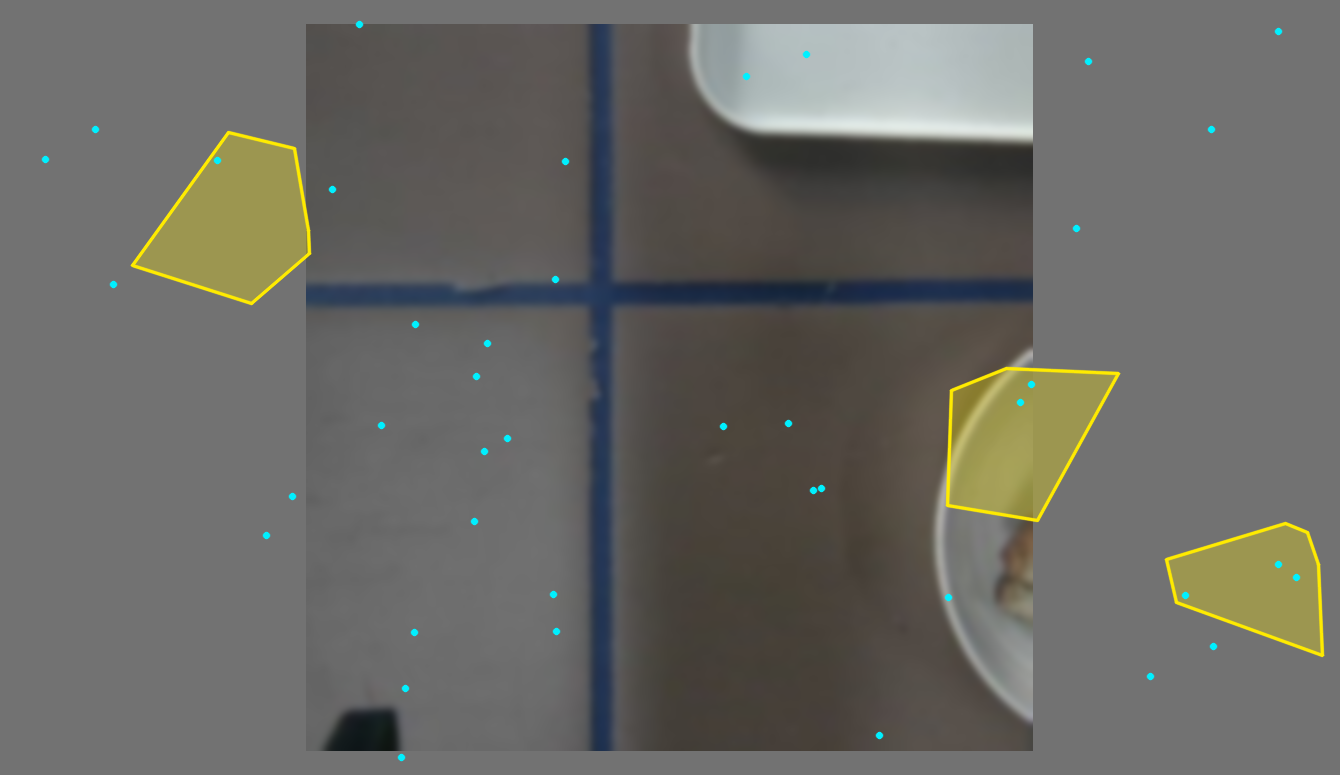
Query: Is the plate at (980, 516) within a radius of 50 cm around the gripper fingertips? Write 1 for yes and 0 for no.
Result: 1
